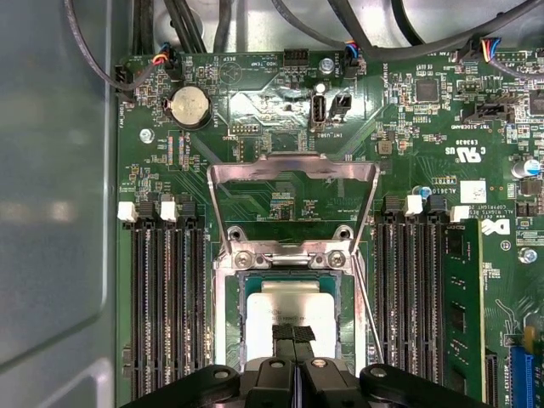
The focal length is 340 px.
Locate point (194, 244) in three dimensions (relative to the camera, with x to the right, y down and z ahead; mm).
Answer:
(-40, 18, 172)

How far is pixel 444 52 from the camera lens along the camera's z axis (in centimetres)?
17.4

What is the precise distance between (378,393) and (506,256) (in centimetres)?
11.7

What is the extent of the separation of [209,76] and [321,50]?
64 mm

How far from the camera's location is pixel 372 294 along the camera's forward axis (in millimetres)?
169

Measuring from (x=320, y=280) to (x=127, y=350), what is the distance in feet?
0.346

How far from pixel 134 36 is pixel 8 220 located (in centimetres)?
13.1

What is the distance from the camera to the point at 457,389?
153 millimetres

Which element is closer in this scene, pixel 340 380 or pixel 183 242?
pixel 340 380

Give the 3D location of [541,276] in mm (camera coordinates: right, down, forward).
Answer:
(136, 35, 168)

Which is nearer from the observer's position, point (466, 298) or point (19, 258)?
point (19, 258)

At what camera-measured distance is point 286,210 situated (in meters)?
0.174

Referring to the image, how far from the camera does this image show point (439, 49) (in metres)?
0.167

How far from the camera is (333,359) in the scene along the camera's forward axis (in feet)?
0.391

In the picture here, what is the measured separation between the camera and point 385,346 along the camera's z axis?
168 millimetres

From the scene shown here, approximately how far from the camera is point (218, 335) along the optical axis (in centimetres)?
17.1

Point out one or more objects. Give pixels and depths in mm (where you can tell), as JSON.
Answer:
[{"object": "thin silver-grey metal frame cover", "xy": [289, 166]}, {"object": "small flat silver-topped cpu", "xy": [280, 306], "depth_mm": 163}]

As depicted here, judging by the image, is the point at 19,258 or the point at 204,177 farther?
the point at 204,177
